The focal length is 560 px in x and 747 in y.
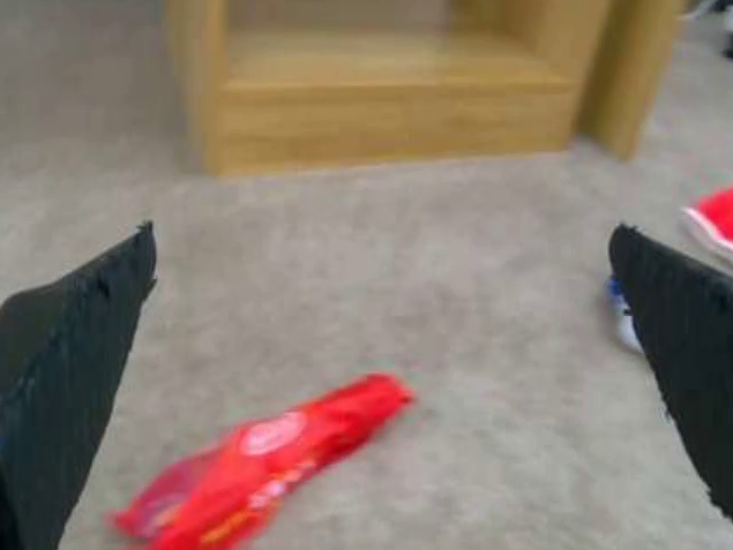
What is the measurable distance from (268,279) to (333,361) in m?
0.106

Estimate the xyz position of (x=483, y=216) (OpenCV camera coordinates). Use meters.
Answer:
(0.149, -0.058, 0.729)

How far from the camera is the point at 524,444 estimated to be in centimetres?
49.1

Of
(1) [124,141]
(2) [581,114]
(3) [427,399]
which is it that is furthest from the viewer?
(2) [581,114]

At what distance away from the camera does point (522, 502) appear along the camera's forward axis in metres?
0.452

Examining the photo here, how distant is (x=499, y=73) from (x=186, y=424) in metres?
0.595

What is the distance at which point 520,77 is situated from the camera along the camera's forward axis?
0.819m

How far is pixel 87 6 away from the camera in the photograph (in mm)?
971

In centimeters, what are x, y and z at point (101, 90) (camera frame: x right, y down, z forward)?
(-37.8, -19.7, 77.1)

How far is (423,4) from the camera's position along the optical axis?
3.288 feet

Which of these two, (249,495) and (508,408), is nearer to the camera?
(249,495)

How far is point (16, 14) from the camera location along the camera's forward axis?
2.939ft

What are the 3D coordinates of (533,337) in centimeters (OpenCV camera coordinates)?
(17.1, 4.7, 58.6)

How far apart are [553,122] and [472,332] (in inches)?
16.25

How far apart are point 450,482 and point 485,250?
278 millimetres

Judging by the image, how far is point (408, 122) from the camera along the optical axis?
757 mm

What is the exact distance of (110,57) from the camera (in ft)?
2.791

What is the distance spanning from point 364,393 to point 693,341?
14.14 inches

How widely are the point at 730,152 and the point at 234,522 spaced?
3.448ft

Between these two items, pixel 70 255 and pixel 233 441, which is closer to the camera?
pixel 233 441

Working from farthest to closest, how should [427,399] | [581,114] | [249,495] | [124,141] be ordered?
1. [581,114]
2. [124,141]
3. [427,399]
4. [249,495]

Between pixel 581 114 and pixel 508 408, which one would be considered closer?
pixel 508 408

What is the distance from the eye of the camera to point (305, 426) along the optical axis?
418 mm
